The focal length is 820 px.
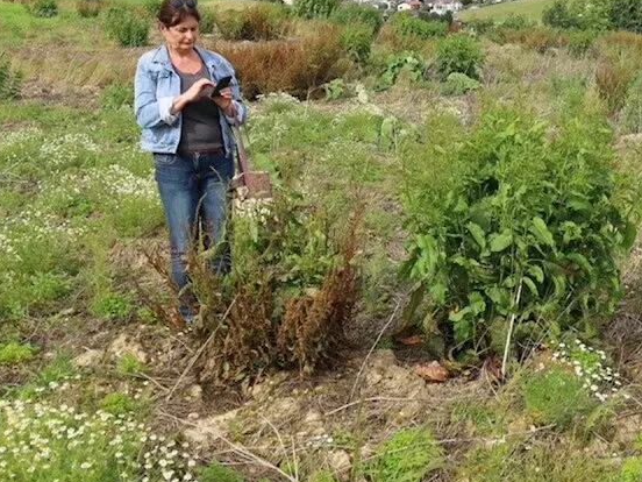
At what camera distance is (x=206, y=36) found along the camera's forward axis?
19.6 m

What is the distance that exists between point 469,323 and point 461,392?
1.22ft

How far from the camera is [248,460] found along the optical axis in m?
3.88

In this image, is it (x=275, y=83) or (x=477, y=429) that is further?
(x=275, y=83)

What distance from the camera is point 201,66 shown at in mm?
4884

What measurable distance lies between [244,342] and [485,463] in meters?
1.50

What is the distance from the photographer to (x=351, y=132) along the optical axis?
1006 centimetres

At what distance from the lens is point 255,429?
4.14 meters

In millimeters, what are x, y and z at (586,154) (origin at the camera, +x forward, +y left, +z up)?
(3988, -1336, 439)

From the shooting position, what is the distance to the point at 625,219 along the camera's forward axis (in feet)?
13.4

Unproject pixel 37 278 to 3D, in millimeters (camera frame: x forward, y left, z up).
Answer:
(5863, 1846, -253)

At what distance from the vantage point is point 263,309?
4.32 metres

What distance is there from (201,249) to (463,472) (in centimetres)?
187

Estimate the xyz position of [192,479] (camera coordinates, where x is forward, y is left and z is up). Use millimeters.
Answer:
(3708, 542, -1034)

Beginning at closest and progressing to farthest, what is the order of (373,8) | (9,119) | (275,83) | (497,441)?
(497,441)
(9,119)
(275,83)
(373,8)

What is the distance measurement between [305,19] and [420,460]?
61.6 ft

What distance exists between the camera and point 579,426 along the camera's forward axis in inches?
147

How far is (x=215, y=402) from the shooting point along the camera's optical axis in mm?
4416

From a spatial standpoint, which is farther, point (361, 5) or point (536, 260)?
point (361, 5)

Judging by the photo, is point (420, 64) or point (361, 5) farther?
point (361, 5)

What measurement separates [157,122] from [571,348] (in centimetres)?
256

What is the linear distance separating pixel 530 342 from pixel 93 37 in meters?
17.1

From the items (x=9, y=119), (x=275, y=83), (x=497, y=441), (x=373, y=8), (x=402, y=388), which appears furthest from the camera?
(x=373, y=8)
